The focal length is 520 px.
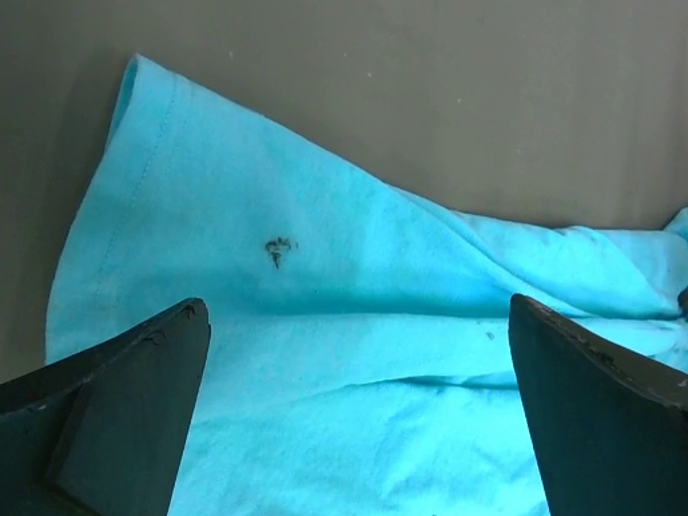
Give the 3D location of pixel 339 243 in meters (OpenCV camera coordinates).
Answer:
(-0.002, -0.006, 0.211)

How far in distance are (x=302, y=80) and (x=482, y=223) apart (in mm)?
115

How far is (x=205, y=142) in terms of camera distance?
0.581 feet

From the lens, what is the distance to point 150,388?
111 millimetres

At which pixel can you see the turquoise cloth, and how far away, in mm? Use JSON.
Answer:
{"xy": [321, 362], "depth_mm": 204}

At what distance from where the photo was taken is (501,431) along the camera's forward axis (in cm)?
28.2

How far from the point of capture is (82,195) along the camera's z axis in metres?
0.17

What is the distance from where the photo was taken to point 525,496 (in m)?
0.30

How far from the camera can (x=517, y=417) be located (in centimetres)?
28.4

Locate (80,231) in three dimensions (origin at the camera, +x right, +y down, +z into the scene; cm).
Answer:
(-8.0, -0.8, 15.9)

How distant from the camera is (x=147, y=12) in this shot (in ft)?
0.57

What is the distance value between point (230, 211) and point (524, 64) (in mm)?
202

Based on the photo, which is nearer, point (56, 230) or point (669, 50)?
point (56, 230)

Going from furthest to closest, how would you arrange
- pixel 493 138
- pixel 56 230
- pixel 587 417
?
1. pixel 493 138
2. pixel 56 230
3. pixel 587 417

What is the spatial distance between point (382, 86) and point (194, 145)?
9.9 cm

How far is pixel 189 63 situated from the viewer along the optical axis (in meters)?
0.18

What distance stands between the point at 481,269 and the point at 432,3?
0.13 meters

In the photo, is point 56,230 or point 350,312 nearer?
point 56,230
